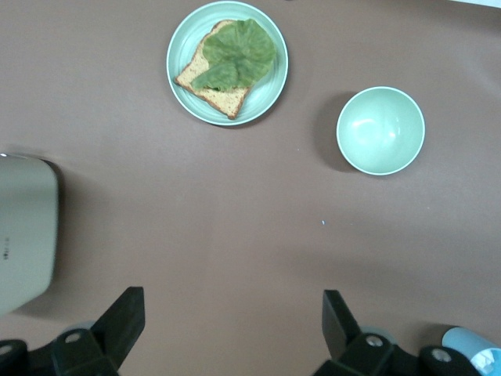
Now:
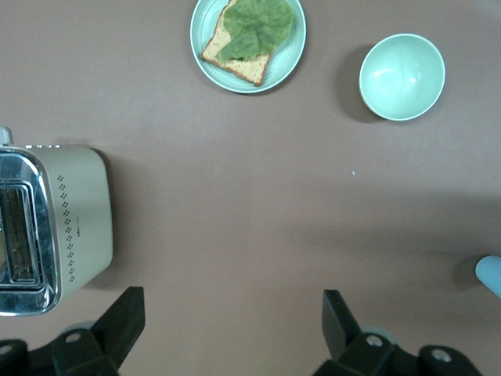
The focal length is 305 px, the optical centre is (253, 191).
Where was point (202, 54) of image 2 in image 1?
[177, 78]
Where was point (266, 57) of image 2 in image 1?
[244, 91]
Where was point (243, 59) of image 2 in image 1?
[218, 89]
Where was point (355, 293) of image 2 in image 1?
[313, 352]
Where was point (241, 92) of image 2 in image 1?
[213, 123]
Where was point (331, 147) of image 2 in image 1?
[302, 192]
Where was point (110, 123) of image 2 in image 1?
[71, 136]
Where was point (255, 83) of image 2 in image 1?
[229, 116]
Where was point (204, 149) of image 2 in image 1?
[168, 177]
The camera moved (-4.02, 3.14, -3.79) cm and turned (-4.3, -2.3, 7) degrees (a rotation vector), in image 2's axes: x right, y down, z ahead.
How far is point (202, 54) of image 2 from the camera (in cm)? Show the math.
In image 1: (177, 78)
Lens distortion: small
With the camera's turn undone = (177, 78) rotated by (4.3, 2.3, -7) degrees = (173, 62)
Parallax in x = 173 - 202 = -29 px
Pixels from centre = 173 - 253 = -80 px
Depth = (focal length * move right - pixels from centre * move ahead) / parallax = (305 * (-4.02) - (-80) * (-3.79)) / (-29) = (-1226.1 - 303.2) / (-29) = -1529.3 / (-29) = 52.7 cm
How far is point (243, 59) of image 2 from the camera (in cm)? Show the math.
In image 1: (218, 89)
Lens distortion: small
With the camera's turn undone = (218, 89) rotated by (4.3, 2.3, -7) degrees = (216, 68)
Parallax in x = 216 - 243 = -27 px
Pixels from centre = 216 - 253 = -37 px
Depth = (focal length * move right - pixels from centre * move ahead) / parallax = (305 * (-4.02) - (-37) * (-3.79)) / (-27) = (-1226.1 - 140.23) / (-27) = -1366.33 / (-27) = 50.6 cm
